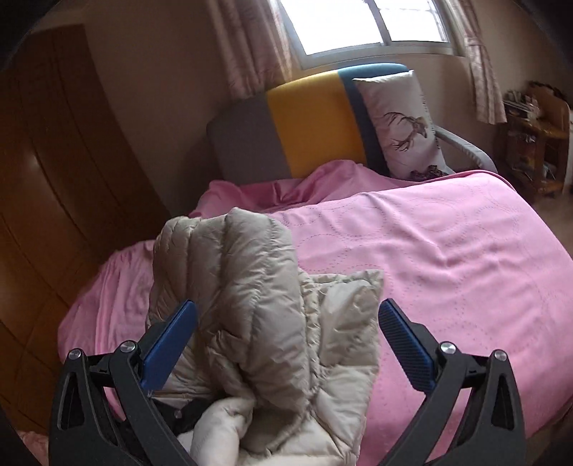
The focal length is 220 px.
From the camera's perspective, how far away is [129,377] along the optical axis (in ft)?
0.156

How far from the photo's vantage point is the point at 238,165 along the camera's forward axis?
3.686 ft

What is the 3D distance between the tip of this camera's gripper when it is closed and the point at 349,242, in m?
0.328

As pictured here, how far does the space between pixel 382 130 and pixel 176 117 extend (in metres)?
1.311

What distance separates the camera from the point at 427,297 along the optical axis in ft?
0.919

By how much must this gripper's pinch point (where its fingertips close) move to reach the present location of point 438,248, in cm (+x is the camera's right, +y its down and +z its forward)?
(26.9, -2.9, 20.1)

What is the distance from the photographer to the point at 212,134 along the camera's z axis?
3.601 ft

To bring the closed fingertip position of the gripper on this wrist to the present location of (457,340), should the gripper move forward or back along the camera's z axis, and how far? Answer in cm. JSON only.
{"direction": "forward", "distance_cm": 8.3}

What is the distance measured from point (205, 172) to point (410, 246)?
1.488 meters

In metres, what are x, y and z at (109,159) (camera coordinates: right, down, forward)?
(-1.304, -0.623, 1.158)

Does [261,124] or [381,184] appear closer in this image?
[381,184]

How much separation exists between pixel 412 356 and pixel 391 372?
20.5 cm

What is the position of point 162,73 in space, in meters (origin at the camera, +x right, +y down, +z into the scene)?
(-0.847, -1.167, 1.003)

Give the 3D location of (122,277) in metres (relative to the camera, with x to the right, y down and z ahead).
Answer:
(-0.646, 0.129, 0.696)

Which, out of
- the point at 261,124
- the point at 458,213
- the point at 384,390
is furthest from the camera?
the point at 261,124

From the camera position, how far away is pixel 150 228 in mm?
1546

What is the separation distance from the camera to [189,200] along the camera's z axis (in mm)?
1656

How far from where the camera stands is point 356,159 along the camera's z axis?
0.973m

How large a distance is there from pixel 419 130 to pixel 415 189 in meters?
0.520

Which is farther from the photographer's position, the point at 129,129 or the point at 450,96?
the point at 129,129

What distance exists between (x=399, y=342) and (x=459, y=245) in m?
0.350

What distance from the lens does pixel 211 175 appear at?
4.902ft

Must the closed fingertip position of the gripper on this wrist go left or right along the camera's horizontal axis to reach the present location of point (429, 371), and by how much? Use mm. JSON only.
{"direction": "right", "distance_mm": 50}

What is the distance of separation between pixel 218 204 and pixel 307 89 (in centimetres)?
70.8

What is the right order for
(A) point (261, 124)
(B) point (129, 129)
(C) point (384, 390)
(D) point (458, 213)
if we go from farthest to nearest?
(B) point (129, 129) > (A) point (261, 124) > (D) point (458, 213) > (C) point (384, 390)

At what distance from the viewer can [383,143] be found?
34.22 inches

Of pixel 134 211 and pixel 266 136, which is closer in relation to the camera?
pixel 266 136
